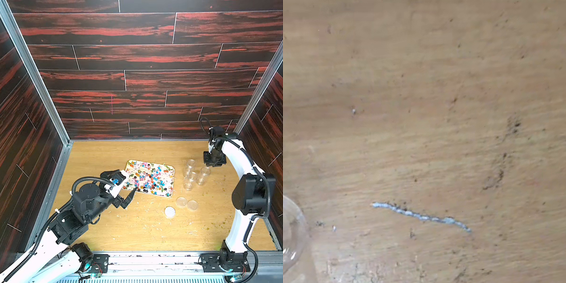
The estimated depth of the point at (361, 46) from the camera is 8.2 inches.
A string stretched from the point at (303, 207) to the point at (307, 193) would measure 0.3 inches.
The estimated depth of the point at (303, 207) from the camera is 8.3 inches.
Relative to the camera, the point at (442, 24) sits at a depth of 8.7 inches.
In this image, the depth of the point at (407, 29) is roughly 8.5 inches.
